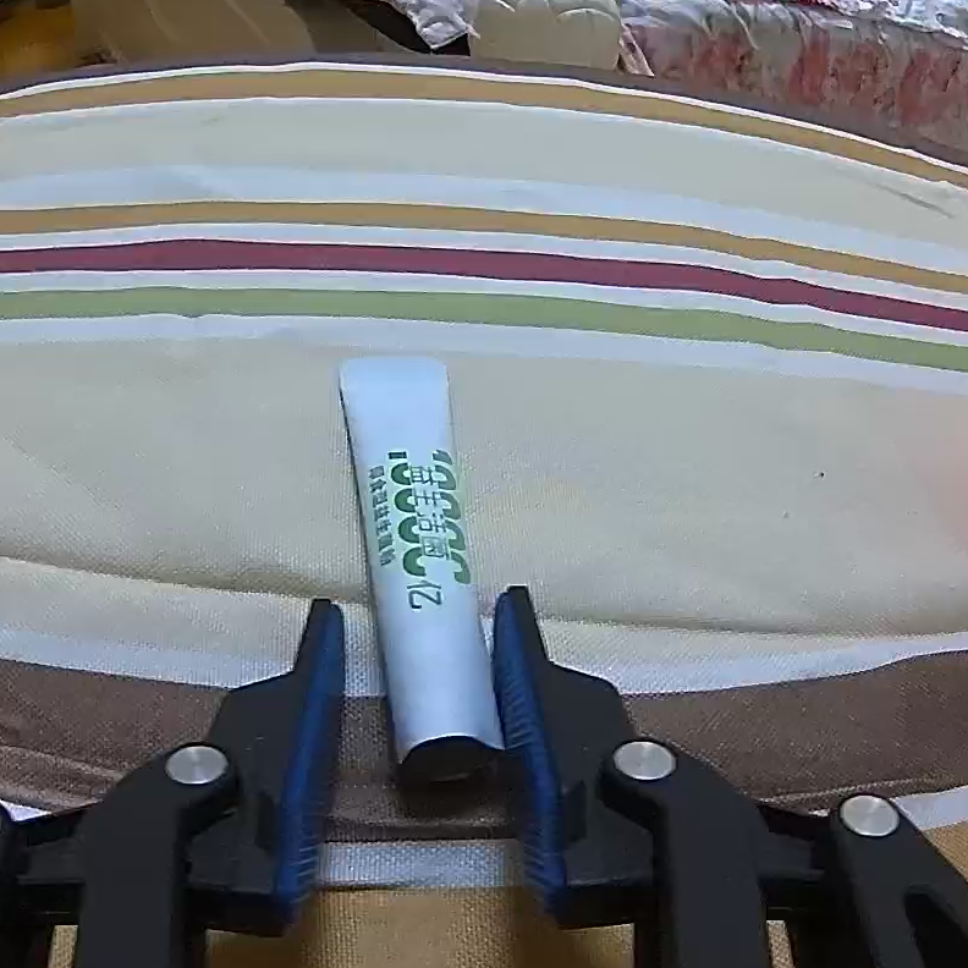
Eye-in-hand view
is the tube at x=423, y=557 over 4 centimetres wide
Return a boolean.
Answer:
false
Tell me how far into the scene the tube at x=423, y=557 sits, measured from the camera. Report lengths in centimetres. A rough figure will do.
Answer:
It's roughly 13 centimetres from the lens.
